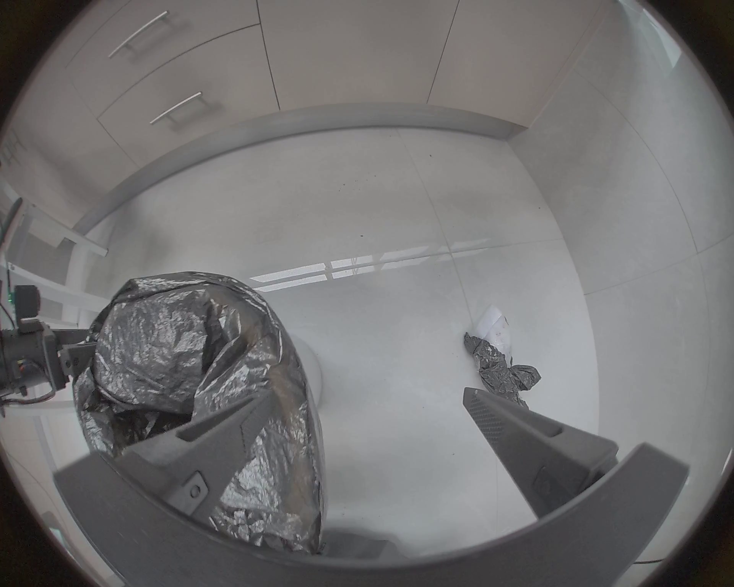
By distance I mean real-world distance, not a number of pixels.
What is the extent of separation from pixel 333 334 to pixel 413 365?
0.159 metres

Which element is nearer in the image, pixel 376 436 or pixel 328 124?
pixel 376 436

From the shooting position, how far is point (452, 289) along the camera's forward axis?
395mm

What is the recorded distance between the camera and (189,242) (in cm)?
37.2

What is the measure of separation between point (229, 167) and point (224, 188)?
0.265ft

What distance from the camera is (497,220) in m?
0.451

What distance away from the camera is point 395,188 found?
44.2 cm

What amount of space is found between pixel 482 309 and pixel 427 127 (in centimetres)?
59.9

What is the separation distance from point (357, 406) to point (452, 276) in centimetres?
31.9

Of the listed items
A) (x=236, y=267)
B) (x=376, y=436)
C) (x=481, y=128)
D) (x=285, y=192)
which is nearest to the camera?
(x=376, y=436)

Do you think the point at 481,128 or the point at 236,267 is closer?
the point at 236,267

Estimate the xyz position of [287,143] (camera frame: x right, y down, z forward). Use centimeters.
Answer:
(-23.0, -42.9, 46.0)

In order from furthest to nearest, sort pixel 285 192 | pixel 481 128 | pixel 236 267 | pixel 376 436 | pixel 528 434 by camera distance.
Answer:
pixel 481 128
pixel 285 192
pixel 236 267
pixel 376 436
pixel 528 434

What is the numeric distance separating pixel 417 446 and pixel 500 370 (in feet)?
0.690

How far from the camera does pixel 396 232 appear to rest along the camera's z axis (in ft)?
1.354

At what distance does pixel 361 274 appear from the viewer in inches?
15.17

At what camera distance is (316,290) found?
0.371 metres

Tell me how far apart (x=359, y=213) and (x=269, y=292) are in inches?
9.88

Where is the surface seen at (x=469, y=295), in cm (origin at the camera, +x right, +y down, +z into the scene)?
(21.7, 0.5, 39.5)

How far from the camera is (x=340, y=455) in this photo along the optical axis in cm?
30.3

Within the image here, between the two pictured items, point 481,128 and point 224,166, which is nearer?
point 224,166

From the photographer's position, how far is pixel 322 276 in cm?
37.8

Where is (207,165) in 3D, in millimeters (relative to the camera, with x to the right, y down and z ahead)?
(-484, -388, 430)
